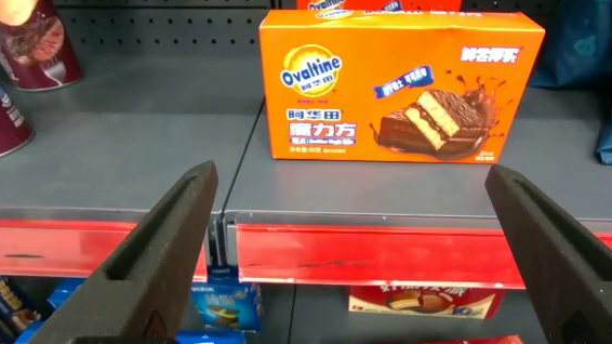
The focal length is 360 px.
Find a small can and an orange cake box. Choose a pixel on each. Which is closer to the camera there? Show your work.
Small can: at (8, 127), depth ≈ 28.3 cm
Orange cake box: at (394, 86), depth ≈ 23.9 cm
Depths: 23.9 < 28.3
Closer to the camera: orange cake box
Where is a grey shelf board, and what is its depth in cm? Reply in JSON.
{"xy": [332, 330], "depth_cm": 62.9}
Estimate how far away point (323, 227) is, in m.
0.237
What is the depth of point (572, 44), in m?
0.370
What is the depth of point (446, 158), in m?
0.281
